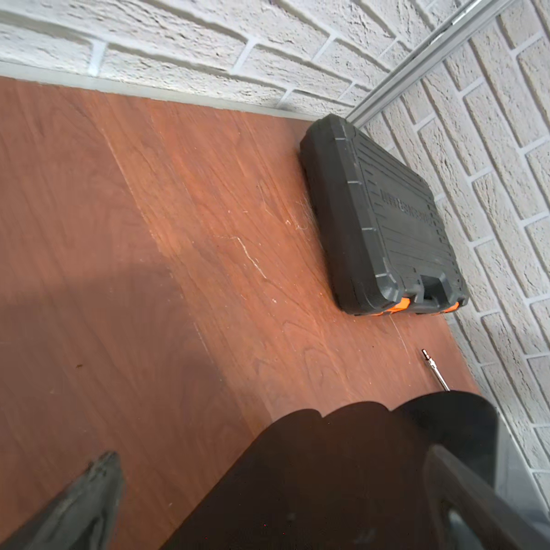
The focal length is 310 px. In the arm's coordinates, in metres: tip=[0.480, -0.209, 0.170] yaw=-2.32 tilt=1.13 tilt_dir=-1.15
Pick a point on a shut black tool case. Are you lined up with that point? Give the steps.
Shut black tool case: pixel (381, 218)
Going straight down, the gripper lands at: (122, 464)
Gap right in the image ≈ 0.252 m
Gap up in the image ≈ 0.277 m
Image right, in the arm's axes = (cos(yaw), sin(yaw)) = (cos(-2.32), sin(-2.32)) = (-0.681, -0.732)
Image up, in the arm's axes = (-sin(yaw), cos(yaw)) = (0.732, -0.681)
Move = gap right · image right + gap up · image up = 0.252 · (-0.681, -0.732) + 0.277 · (0.732, -0.681) = (0.031, -0.373) m
Target = tip + move = (0.480, -0.209) + (0.031, -0.373) = (0.511, -0.582) m
Length of the move = √(0.031² + (-0.373)²) = 0.374 m
Lined up (within 0.02 m)? 0.374 ≥ 0.02, so no
